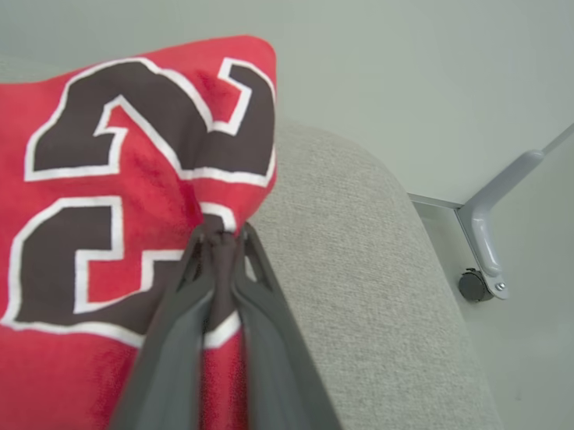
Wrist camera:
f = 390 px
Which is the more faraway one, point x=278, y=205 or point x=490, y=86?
Point x=490, y=86.
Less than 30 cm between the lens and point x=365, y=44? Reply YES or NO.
NO.
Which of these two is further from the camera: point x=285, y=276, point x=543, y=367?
Point x=543, y=367.
